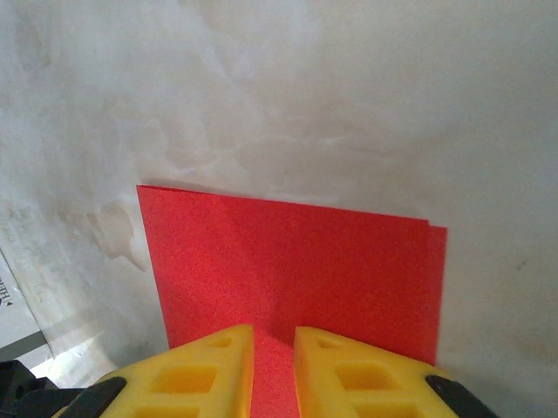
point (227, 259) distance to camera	101 mm
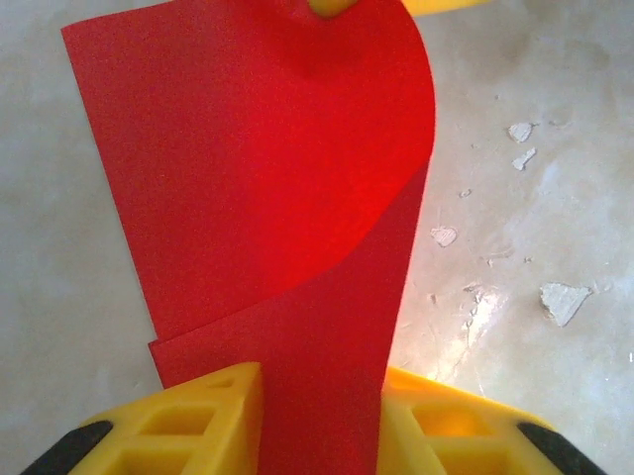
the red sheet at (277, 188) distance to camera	115 mm
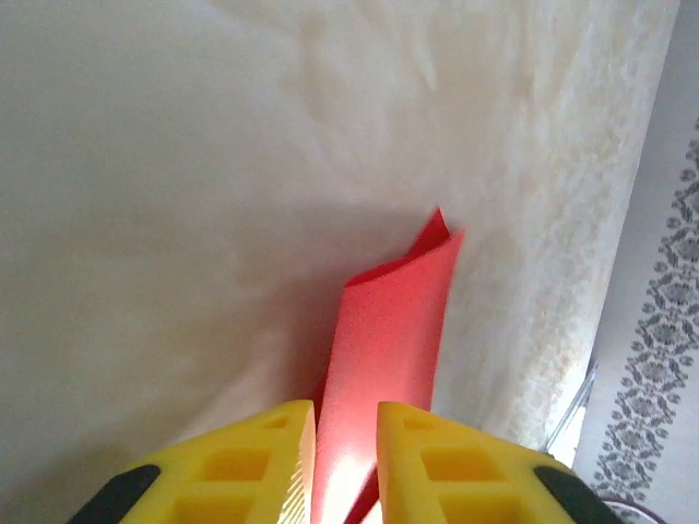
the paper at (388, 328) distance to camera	139 mm
